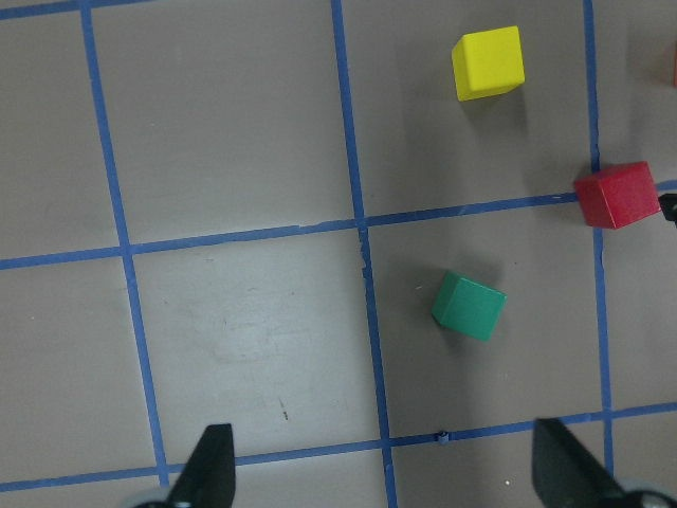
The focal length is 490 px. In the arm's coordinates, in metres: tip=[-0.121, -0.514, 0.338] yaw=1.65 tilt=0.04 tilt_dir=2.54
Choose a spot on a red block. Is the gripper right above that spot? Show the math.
Red block: pixel (617, 196)
Going straight down, the gripper lands at: (347, 285)
Error right in the image: about 0.248 m
Error up in the image: about 0.083 m
Image right, in the arm's axes = (cos(yaw), sin(yaw)) = (cos(1.65), sin(1.65)) = (-0.079, 0.997)
Image up, in the arm's axes = (-sin(yaw), cos(yaw)) = (-0.997, -0.079)
Move = error right * image right + error up * image up = 0.248 * (-0.079, 0.997) + 0.083 * (-0.997, -0.079) = (-0.102, 0.241) m
Goal = tip + move = (-0.121, -0.514) + (-0.102, 0.241) = (-0.223, -0.273) m
Length of the move = sqrt((-0.102)^2 + 0.241^2) = 0.262 m
Lined up (within 0.02 m)? 0.262 >= 0.02, so no
